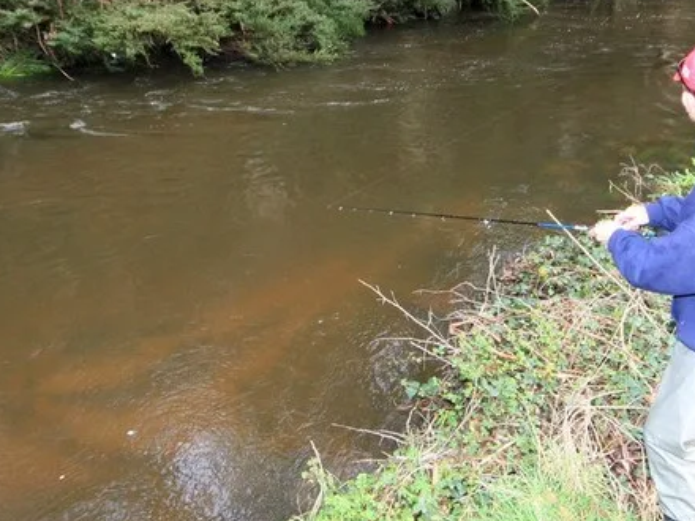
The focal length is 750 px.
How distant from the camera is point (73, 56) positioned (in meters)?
10.4

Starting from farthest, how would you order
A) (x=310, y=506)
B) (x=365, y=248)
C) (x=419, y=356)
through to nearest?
(x=365, y=248) → (x=419, y=356) → (x=310, y=506)

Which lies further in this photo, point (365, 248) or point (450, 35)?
point (450, 35)

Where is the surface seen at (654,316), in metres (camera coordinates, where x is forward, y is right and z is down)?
(3.61, 1.48, 0.26)

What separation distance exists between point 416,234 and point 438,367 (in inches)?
72.5

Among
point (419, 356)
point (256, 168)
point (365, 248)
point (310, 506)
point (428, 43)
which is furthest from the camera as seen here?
point (428, 43)

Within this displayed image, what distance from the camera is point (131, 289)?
542 cm

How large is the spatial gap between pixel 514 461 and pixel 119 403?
88.9 inches

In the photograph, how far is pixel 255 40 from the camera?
1080 cm

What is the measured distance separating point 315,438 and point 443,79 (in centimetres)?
757

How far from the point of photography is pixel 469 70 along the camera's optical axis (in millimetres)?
10919

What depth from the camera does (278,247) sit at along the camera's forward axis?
598cm

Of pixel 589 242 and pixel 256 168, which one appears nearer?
pixel 589 242

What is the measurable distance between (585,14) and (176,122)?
9765mm

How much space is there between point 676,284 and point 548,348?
1.69 metres

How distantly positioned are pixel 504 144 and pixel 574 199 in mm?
1684

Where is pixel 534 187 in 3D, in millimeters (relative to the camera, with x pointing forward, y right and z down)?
(6854, 1749, -700)

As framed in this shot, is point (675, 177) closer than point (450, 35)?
Yes

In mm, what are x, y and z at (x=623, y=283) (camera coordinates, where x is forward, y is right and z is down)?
(4116, 1525, 112)

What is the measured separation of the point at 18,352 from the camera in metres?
4.77

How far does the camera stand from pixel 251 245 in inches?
237

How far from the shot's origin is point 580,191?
21.9ft

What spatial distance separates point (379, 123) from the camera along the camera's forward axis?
28.6 feet
